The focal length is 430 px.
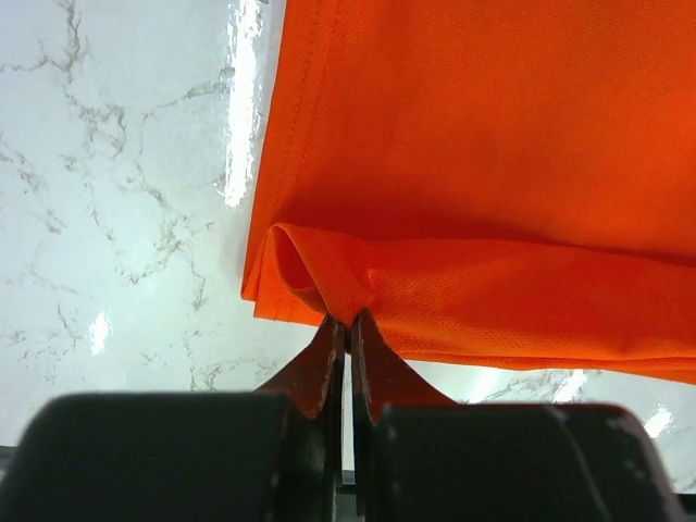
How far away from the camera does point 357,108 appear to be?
16.0 cm

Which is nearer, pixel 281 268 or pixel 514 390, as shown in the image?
pixel 281 268

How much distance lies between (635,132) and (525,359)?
110 mm

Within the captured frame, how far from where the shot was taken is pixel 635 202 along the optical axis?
7.36 inches

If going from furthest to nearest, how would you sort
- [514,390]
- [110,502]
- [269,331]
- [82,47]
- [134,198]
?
1. [514,390]
2. [269,331]
3. [134,198]
4. [82,47]
5. [110,502]

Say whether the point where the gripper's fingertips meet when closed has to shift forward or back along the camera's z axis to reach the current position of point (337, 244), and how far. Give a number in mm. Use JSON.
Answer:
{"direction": "forward", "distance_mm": 24}

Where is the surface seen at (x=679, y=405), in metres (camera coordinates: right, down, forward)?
(0.214, 0.094, 0.276)

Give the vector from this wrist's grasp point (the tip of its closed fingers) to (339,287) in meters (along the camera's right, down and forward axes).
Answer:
(-0.003, -0.010, 0.000)

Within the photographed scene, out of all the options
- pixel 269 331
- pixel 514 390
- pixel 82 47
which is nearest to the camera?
pixel 82 47

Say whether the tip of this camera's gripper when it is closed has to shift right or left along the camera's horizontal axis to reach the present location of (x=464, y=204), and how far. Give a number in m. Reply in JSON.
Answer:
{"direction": "right", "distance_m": 0.050}

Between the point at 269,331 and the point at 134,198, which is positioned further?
the point at 269,331

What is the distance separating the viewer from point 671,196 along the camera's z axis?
18.6cm

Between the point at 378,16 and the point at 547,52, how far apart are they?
62 millimetres

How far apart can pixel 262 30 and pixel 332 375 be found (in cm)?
12.1

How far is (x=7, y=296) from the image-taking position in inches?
8.05

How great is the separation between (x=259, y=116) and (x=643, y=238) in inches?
7.14

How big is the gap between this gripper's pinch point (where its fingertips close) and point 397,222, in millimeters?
57

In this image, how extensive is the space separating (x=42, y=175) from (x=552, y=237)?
0.221 m

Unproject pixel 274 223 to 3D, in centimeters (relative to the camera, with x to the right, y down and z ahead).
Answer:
(-3.4, -1.7, 18.6)

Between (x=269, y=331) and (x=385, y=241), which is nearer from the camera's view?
(x=385, y=241)

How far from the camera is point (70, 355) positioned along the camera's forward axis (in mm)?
229

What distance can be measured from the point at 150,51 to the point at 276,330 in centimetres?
13.7

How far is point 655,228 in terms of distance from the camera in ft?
0.640

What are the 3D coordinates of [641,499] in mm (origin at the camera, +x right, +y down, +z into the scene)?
(20, 16, 29)

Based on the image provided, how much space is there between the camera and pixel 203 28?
0.473ft

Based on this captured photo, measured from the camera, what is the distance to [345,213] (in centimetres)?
18.5

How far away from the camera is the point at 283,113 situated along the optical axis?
0.159 meters
